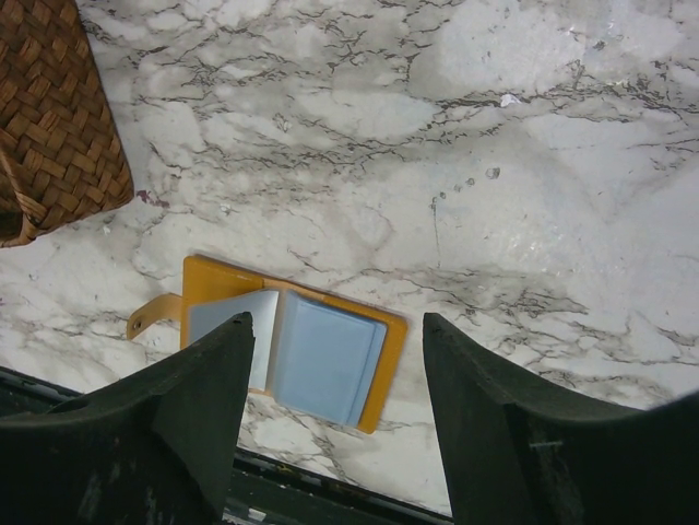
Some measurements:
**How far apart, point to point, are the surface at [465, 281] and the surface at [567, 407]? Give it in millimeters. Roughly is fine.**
198

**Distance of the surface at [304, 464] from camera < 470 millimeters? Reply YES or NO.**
YES

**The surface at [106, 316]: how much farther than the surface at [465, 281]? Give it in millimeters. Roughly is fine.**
83

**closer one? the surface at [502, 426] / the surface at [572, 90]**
surface at [502, 426]

